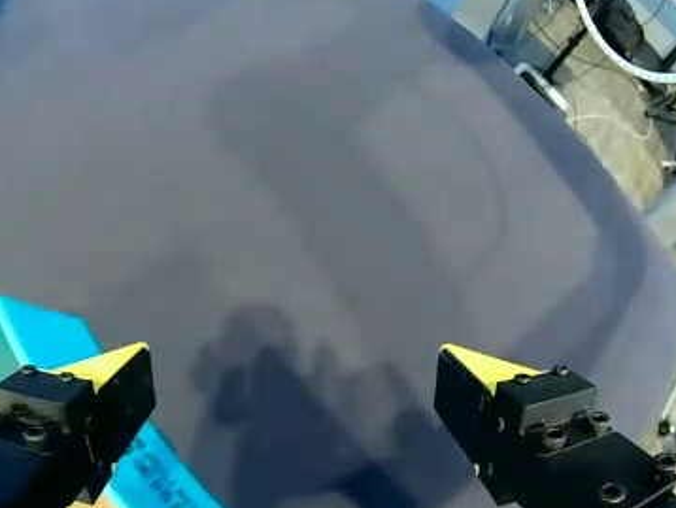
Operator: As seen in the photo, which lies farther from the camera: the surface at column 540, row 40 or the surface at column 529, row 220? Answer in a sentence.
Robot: It would be the surface at column 540, row 40.
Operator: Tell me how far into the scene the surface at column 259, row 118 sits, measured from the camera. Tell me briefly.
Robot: Around 429 millimetres.
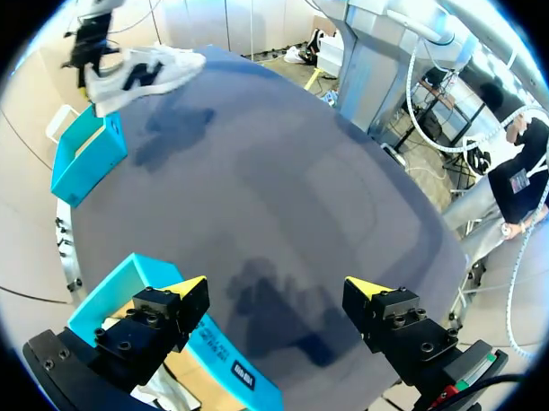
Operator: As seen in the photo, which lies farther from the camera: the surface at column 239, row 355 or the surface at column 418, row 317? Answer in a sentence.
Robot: It would be the surface at column 239, row 355.
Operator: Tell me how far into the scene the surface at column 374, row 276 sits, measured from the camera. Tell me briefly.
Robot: Around 361 millimetres.
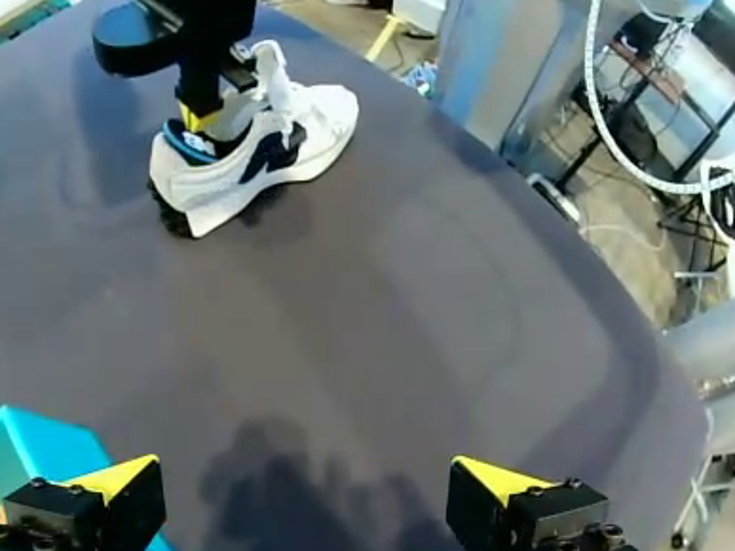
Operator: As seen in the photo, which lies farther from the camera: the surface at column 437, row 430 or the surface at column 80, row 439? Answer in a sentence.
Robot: It would be the surface at column 437, row 430.
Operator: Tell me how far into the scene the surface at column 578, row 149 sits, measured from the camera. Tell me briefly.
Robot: Around 1917 millimetres.
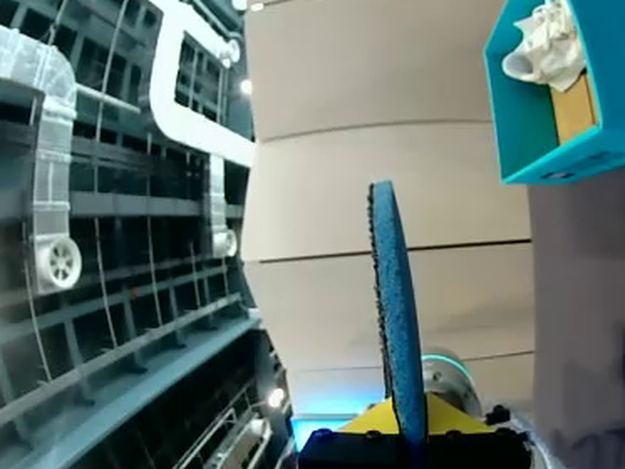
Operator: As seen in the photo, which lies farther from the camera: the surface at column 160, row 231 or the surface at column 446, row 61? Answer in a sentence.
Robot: It would be the surface at column 160, row 231.
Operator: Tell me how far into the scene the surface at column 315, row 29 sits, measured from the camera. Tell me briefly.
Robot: Around 1682 millimetres.
